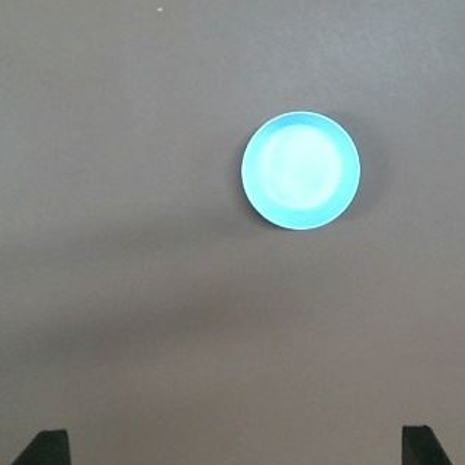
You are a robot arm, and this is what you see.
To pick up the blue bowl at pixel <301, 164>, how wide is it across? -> The width across the blue bowl at pixel <301, 164> works out to 0.12 m.
